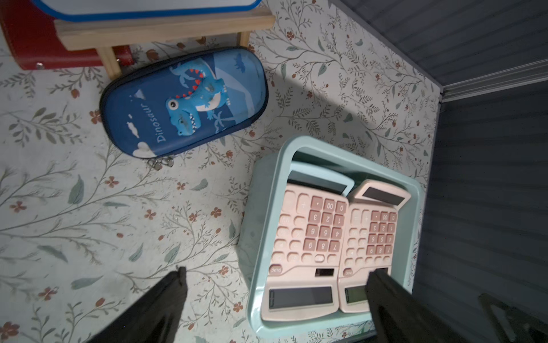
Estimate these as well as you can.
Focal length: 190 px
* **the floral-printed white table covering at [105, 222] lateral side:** left
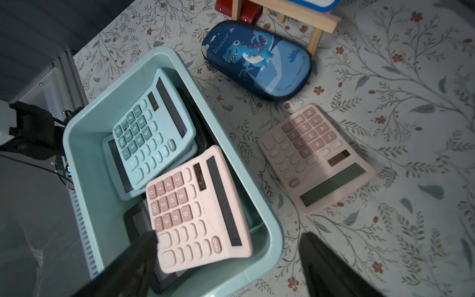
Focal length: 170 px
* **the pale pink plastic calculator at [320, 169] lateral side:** right
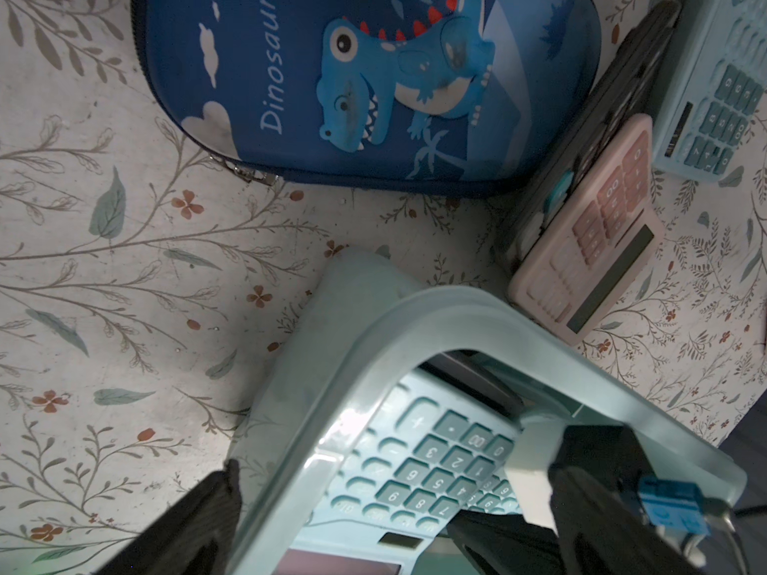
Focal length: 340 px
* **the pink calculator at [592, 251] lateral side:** right
